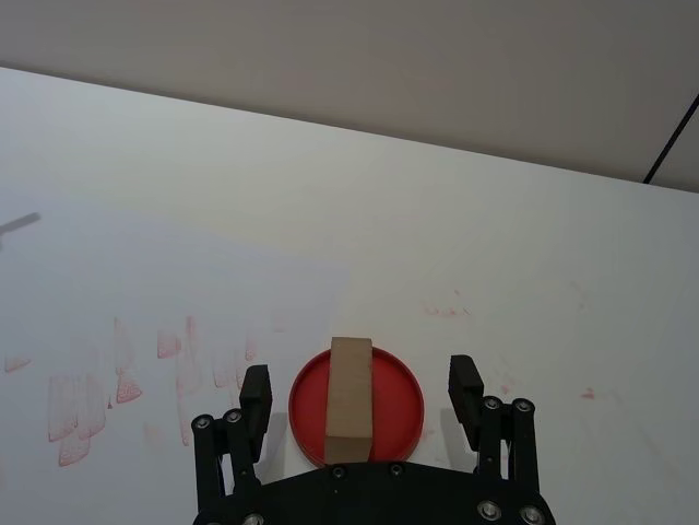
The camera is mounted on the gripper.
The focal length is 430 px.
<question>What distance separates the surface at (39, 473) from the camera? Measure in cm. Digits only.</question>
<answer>18.7</answer>
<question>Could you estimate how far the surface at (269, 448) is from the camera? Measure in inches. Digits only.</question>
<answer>7.9</answer>
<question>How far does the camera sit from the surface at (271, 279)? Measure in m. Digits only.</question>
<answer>0.275</answer>
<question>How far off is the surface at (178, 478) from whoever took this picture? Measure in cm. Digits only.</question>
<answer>19.0</answer>
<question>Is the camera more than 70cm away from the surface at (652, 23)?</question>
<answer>no</answer>
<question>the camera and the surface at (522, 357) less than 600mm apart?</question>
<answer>yes</answer>
